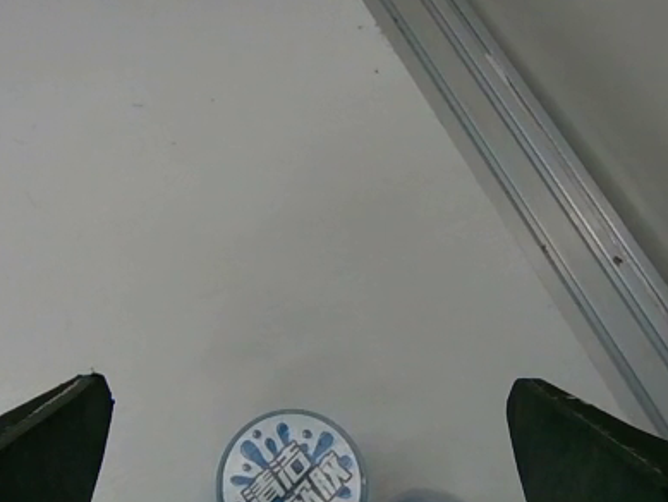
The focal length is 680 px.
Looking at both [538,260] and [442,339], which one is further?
[538,260]

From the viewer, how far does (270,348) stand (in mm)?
369

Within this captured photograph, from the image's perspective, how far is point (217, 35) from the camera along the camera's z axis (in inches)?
18.34

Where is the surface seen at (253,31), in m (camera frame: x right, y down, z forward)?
(-0.055, -0.149, 0.470)

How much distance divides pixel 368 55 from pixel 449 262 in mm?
160

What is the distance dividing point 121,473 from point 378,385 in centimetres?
14.2

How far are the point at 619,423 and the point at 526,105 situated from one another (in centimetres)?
41.6

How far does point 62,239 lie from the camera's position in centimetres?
38.4

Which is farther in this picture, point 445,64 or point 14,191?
point 445,64

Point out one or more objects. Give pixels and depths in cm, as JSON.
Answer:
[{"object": "aluminium rail", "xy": [569, 232], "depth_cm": 44.8}]

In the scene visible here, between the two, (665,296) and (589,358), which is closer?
(589,358)

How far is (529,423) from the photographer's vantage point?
135 mm

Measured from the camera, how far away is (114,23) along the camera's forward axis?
1.510 feet

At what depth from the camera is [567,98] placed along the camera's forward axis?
0.515m

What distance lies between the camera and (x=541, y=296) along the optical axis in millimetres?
403

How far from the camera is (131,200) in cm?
40.0

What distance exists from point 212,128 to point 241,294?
0.381 feet

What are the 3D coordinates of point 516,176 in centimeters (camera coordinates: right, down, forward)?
(12.2, -5.0, 46.4)
